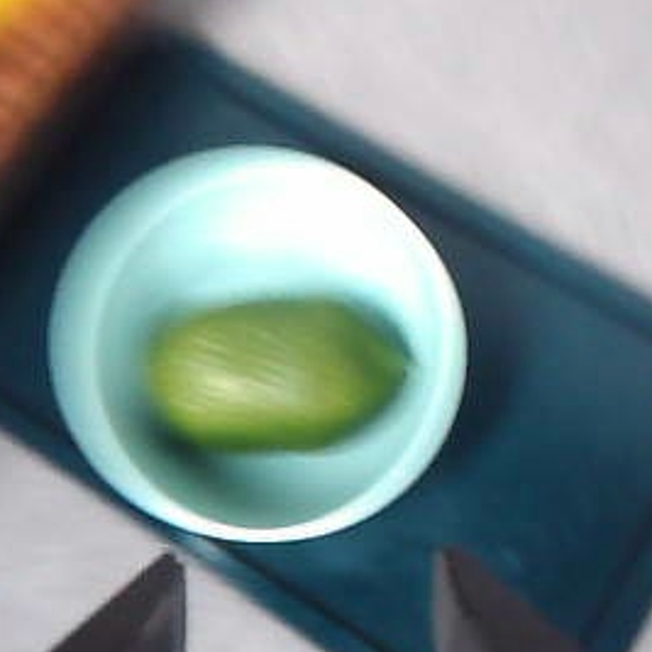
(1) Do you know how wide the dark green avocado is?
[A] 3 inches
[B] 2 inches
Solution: B
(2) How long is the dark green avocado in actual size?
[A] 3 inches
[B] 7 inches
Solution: A
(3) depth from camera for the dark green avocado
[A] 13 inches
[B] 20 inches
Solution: A
